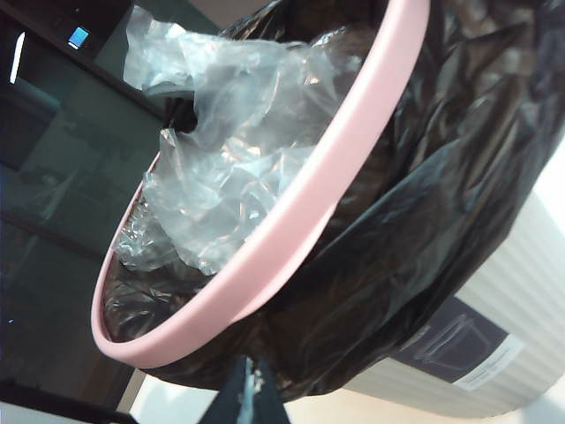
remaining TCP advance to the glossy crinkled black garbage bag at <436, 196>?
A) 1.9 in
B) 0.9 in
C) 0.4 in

A

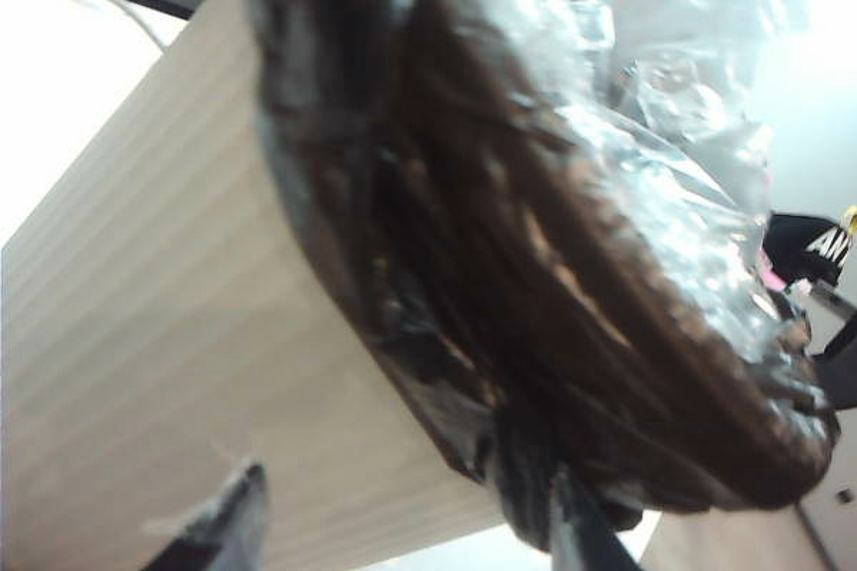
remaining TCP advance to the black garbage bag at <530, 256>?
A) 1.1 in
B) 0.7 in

A

